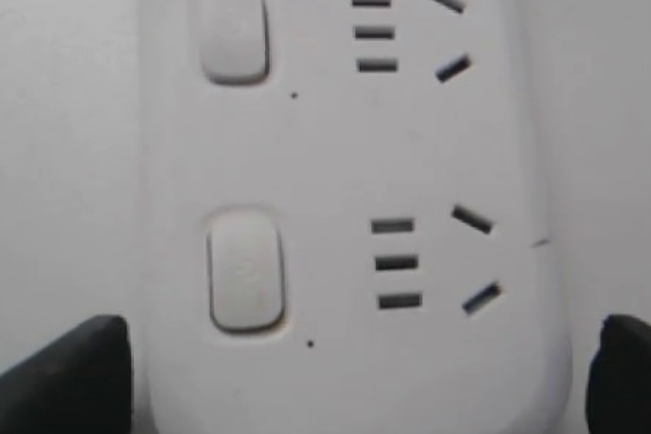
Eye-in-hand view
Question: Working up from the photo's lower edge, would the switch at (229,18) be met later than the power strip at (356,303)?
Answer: yes

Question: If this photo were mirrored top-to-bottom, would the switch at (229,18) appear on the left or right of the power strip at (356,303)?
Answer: left

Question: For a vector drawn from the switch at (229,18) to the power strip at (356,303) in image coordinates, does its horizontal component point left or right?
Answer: right

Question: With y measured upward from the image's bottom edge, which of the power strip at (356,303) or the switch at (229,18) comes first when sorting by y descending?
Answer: the switch

